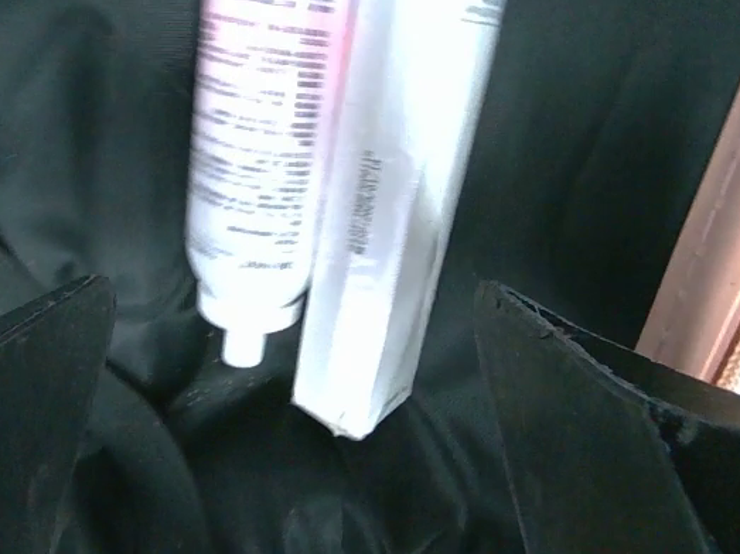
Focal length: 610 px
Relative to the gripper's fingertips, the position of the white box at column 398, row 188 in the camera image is higher.
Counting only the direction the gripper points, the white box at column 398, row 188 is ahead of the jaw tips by 3.0 cm.
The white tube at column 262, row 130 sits 4.4 cm from the gripper's fingertips.
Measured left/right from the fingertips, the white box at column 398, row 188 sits 2.7 cm to the right.
